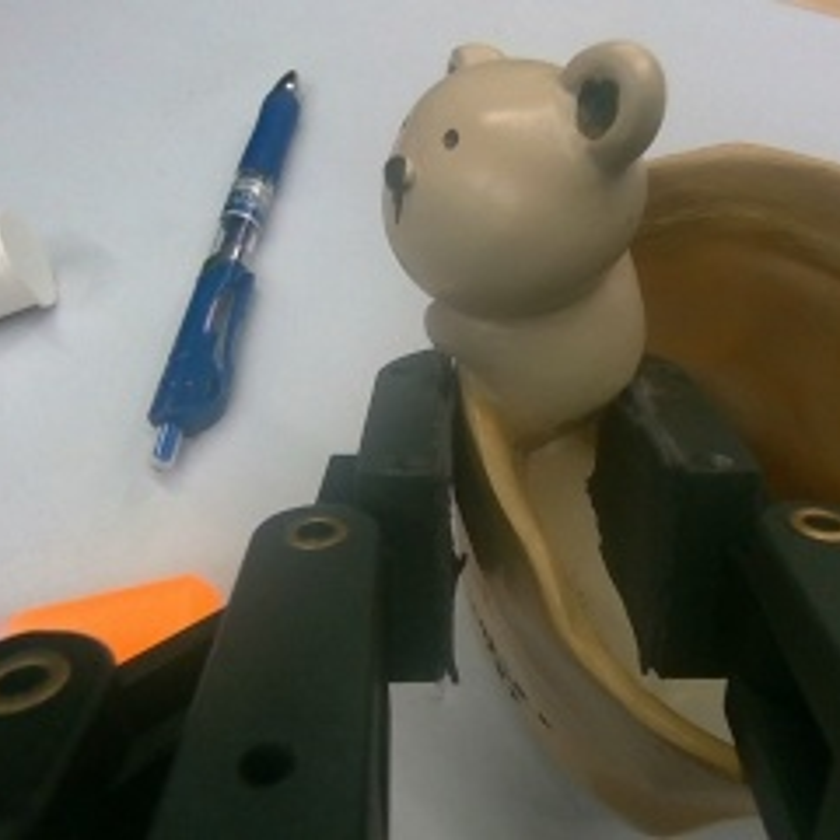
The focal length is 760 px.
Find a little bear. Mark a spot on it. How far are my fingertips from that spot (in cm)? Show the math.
Where the fingertips would meet: at (531, 464), depth ≈ 11.2 cm
Little bear: at (516, 180), depth ≈ 6.3 cm
Forward = object depth - fingertip depth = 6.3 - 11.2 = -4.9 cm
Right of the fingertips ≈ -0.5 cm
Down from the fingertips ≈ -2.6 cm
Distance = √(forward² + right² + down²) = √((-4.9)² + (-0.5)² + (-2.6)²) = 5.6 cm
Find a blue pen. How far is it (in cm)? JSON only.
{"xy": [190, 393], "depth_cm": 17.4}
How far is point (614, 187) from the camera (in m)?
0.065
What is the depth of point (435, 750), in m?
0.136
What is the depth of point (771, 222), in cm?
9.3
